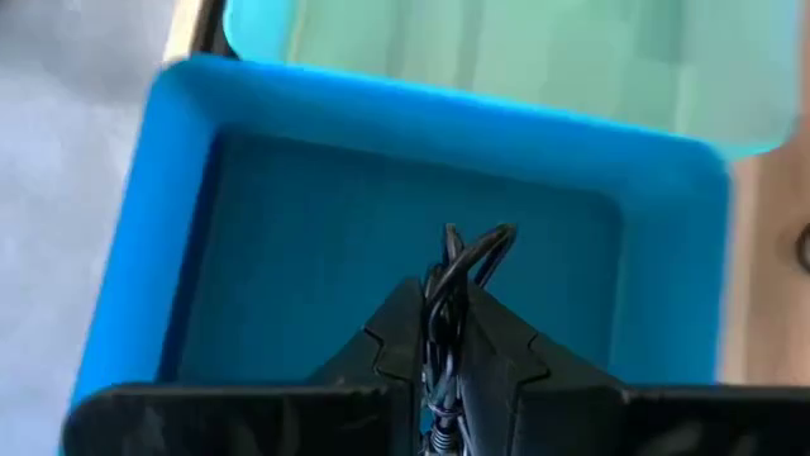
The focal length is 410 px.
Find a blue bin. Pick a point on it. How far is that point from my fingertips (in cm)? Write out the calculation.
Where the fingertips would meet: pixel (445, 303), depth ≈ 11.0 cm
Blue bin: pixel (308, 169), depth ≈ 23.1 cm
Ahead = object depth − fingertip depth = 23.1 − 11.0 = 12.1 cm
Right of the fingertips ≈ -6.6 cm
Down from the fingertips ≈ -5.5 cm
Straight-line distance = √(ahead² + right² + down²) = √(12.1² + (-6.6)² + (-5.5)²) = 14.8 cm
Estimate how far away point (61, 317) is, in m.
0.223
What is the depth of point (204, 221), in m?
0.222
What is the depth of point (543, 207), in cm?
23.6
